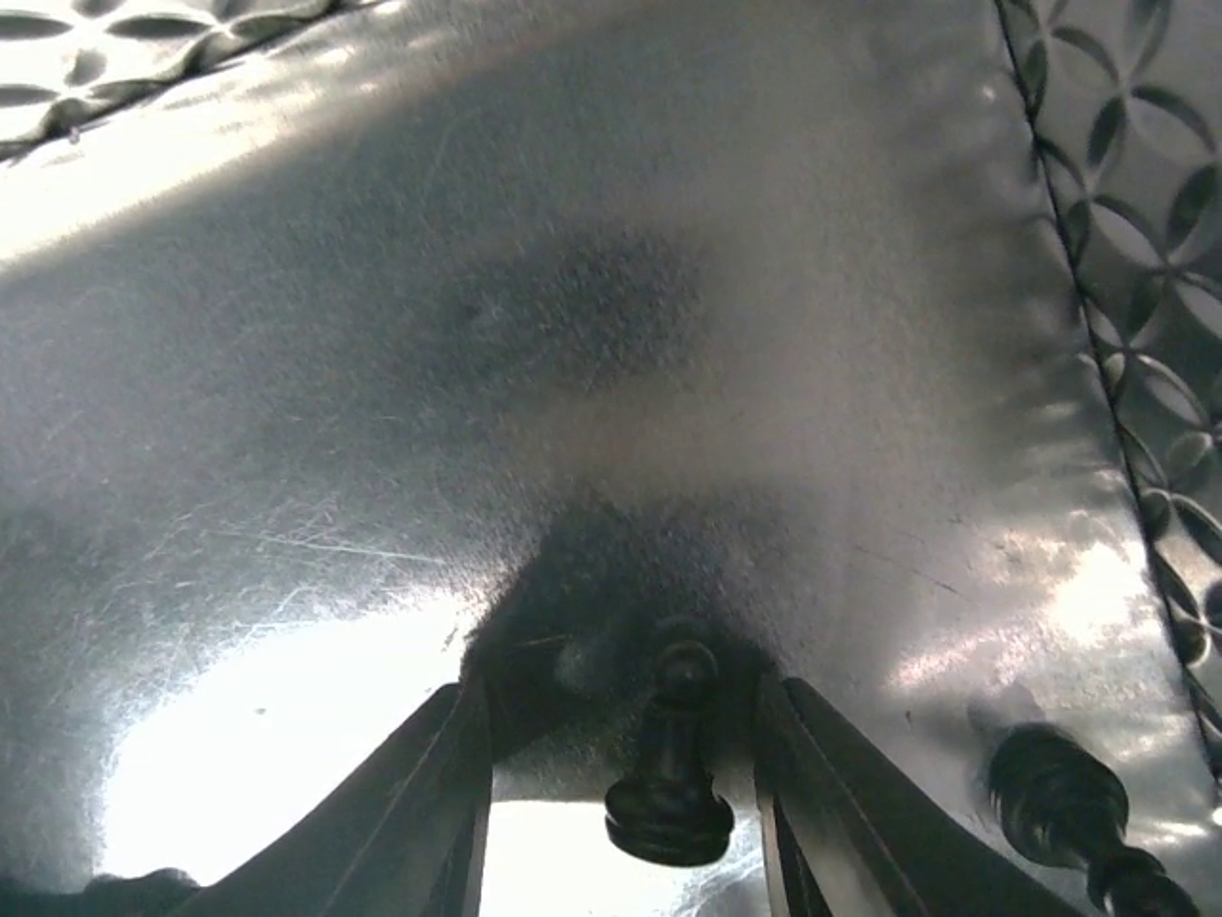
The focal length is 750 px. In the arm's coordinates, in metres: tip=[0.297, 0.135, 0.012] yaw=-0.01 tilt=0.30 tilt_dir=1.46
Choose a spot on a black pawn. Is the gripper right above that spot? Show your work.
Black pawn: pixel (669, 820)
Where the gripper would land: (624, 714)
Error right in the image ≈ 0.005 m
Error up in the image ≈ -0.010 m
Image right, in the arm's axes = (cos(yaw), sin(yaw)) = (cos(-0.01), sin(-0.01)) = (1.000, -0.010)
Image up, in the arm's axes = (-sin(yaw), cos(yaw)) = (0.010, 1.000)
Move = error right × image right + error up × image up = 0.005 × (1.000, -0.010) + (-0.010) × (0.010, 1.000) = (0.005, -0.010) m
Goal = tip + move = (0.297, 0.135) + (0.005, -0.010) = (0.302, 0.125) m
Distance to move = √(0.005² + (-0.010)²) = 0.011 m
Lined up (within 0.02 m)? 0.011 < 0.02, so yes
